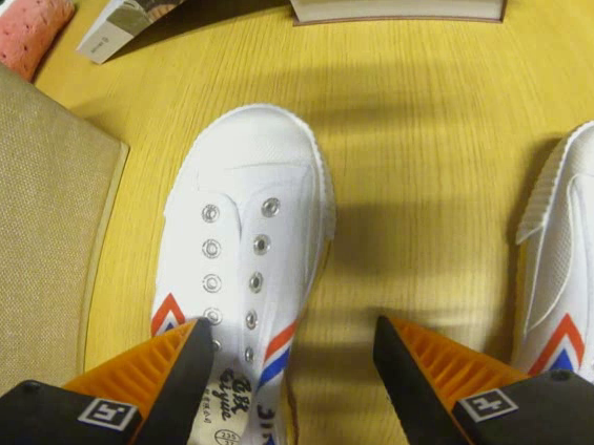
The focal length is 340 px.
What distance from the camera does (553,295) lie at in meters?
0.106

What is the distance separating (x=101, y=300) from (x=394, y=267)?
209 mm

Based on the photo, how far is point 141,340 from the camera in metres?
0.210

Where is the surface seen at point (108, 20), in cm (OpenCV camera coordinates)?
(-17.2, -20.4, 22.5)

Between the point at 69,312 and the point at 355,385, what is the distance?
20.0 cm

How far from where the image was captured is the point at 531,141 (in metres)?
0.168

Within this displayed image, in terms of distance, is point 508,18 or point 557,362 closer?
point 557,362

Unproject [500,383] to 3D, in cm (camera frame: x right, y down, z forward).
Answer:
(6.5, 6.1, 8.5)

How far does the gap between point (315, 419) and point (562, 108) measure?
0.877 feet

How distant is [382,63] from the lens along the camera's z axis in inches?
8.09

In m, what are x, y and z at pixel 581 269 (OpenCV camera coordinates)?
(0.112, 0.025, 0.101)

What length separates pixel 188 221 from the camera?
16.0 centimetres

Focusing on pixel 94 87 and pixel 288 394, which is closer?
pixel 288 394

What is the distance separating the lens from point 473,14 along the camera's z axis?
0.188 meters

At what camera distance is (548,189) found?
12.7cm

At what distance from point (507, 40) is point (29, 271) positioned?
0.375 meters

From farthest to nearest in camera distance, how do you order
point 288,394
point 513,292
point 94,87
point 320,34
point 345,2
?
point 94,87
point 320,34
point 345,2
point 288,394
point 513,292

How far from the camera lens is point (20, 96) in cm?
13.8

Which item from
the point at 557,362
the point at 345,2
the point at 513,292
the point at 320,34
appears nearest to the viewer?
the point at 557,362

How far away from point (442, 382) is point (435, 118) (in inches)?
6.55

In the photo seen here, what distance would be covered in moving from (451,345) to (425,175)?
0.109 m

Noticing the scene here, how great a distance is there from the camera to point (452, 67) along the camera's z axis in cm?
19.1

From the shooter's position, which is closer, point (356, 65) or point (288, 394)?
point (288, 394)
